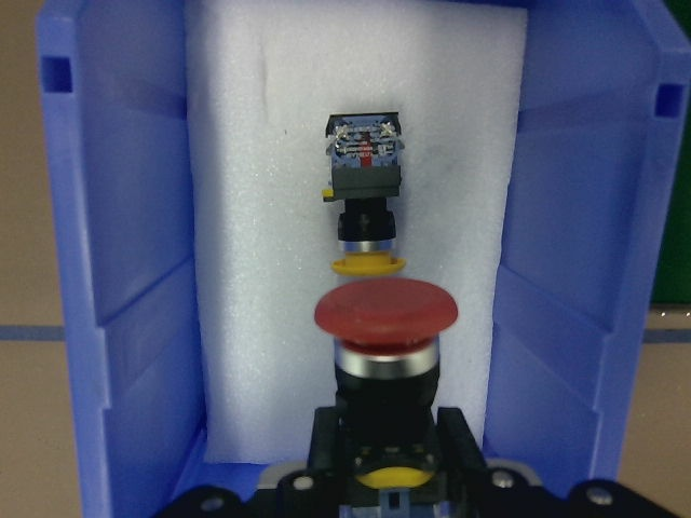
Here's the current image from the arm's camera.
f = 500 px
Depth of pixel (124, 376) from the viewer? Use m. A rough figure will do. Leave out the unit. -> 0.19
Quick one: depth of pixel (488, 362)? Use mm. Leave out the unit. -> 295
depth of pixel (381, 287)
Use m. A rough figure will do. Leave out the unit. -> 0.14
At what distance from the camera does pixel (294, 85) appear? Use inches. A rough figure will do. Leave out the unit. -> 10
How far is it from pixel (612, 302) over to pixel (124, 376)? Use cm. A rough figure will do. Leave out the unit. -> 18
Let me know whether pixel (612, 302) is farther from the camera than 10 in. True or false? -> false
